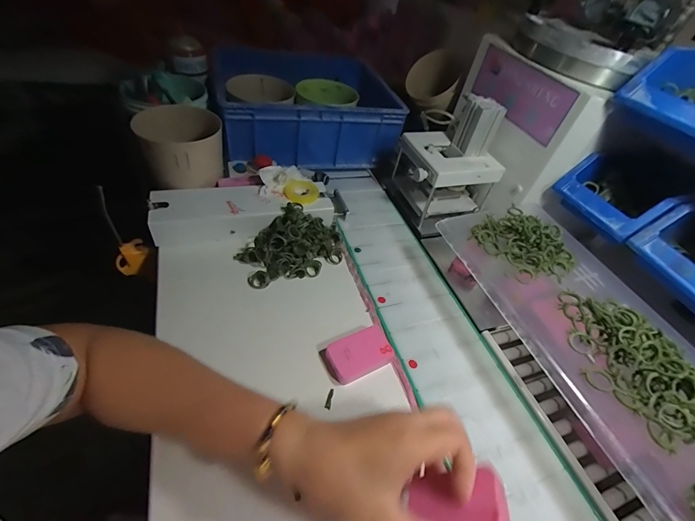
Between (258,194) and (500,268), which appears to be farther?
(258,194)

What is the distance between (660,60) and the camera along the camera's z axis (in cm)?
37.9

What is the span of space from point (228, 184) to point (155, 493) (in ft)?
1.294

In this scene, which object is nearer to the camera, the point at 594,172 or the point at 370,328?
the point at 370,328

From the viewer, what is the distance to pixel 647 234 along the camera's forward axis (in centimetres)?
39.6

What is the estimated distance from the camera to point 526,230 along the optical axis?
399 mm

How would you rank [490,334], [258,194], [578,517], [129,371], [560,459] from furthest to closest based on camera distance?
[258,194] > [490,334] > [560,459] > [578,517] > [129,371]

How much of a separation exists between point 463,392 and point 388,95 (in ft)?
1.702

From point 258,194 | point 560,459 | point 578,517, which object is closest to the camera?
point 578,517

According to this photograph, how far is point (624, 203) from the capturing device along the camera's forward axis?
1.552 ft

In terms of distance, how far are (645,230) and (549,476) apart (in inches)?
11.84

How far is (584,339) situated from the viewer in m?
0.332

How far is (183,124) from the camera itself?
49.9cm

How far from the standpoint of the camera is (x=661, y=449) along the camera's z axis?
0.883ft

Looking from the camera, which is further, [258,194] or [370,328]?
[258,194]

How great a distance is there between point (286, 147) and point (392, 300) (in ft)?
1.114

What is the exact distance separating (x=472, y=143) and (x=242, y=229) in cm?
38.3

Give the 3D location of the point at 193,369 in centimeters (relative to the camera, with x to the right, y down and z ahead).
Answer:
(-13.1, 9.2, 28.5)

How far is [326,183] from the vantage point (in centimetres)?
59.4

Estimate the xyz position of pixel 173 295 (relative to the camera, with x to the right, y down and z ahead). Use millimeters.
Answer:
(-221, 44, 427)

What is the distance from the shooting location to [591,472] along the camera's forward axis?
1.146 ft

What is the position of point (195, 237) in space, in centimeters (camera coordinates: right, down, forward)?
(-21.3, -3.3, 47.1)

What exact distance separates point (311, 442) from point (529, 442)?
0.826 feet
